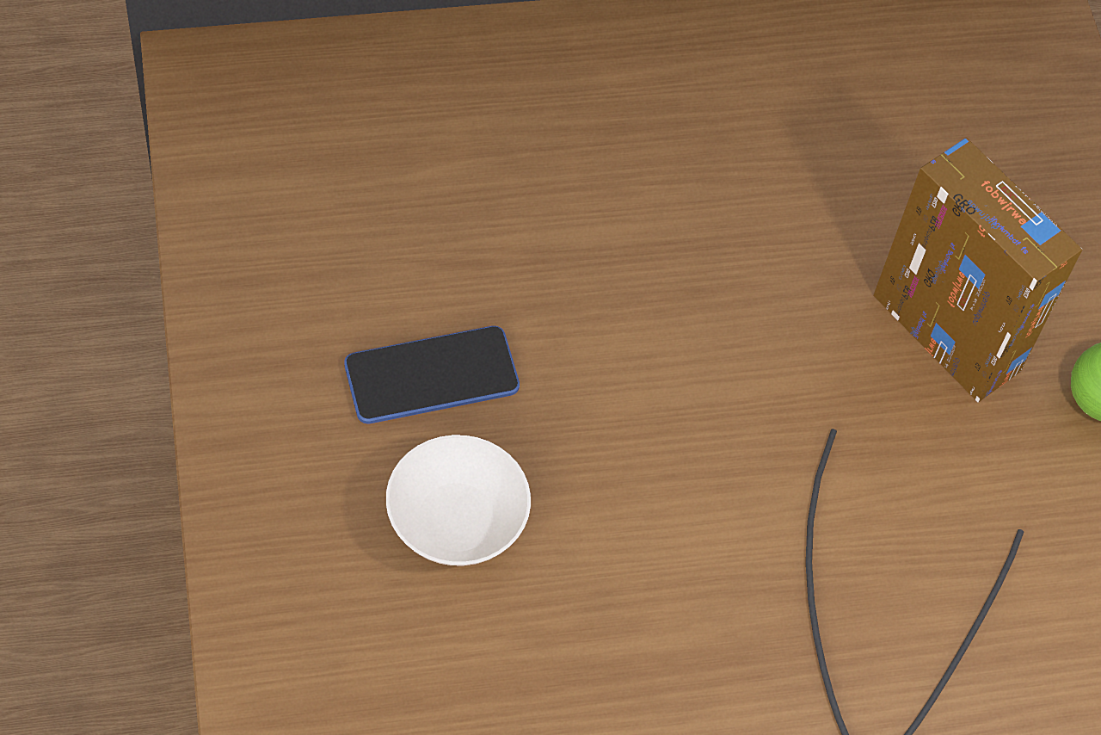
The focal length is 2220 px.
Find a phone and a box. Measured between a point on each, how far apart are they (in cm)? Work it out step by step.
Phone: at (431, 374), depth ≈ 211.7 cm
Box: at (974, 268), depth ≈ 203.2 cm
Offset across the image ≈ 51.2 cm
Depth offset = 211.7 - 203.2 = 8.5 cm
Total distance = √(offset across the image² + depth offset²) = √(51.2² + 8.5²) = 51.9 cm
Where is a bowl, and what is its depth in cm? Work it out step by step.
Pixel: (458, 500)
Edge pixels: (386, 500), (530, 500)
Size in the image = 530 - 386 = 144 px
Real size ≈ 13.1 cm
Distance from the camera = focal length × real size / size in the image = 2220 × 13.1 / 144 = 202.0 cm
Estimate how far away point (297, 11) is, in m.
2.320
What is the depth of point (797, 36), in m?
2.366
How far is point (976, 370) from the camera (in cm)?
212.3
